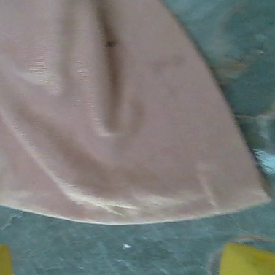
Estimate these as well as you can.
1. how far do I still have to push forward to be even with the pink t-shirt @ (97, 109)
65 millimetres forward.
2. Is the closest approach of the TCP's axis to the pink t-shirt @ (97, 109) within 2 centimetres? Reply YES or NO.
NO
